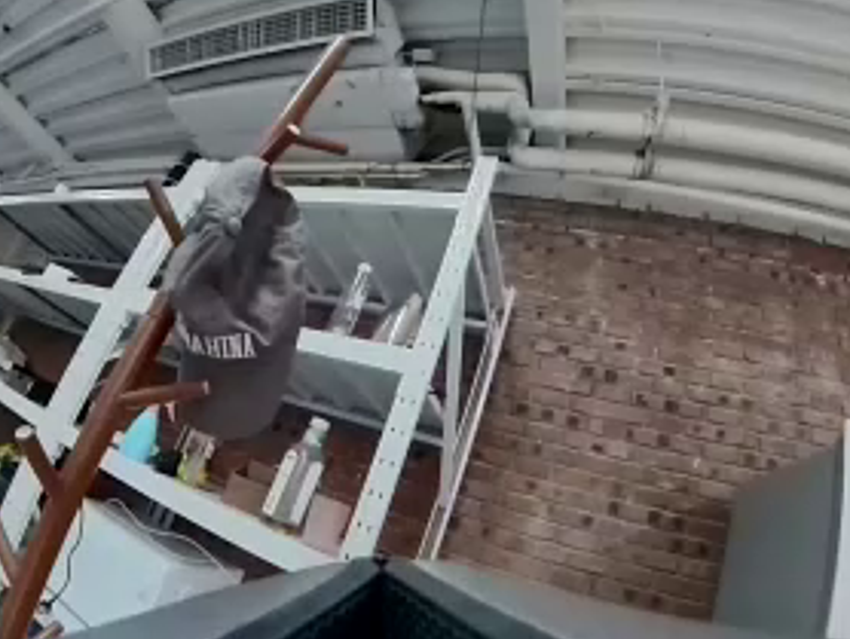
the cap broader than 8 cm Yes
How long is it, the cap? I need it in centimetres. A rough figure will do. Number only. 28
From the camera, how far is the cap? I need it in centimetres. A rough figure will do. Number only. 39
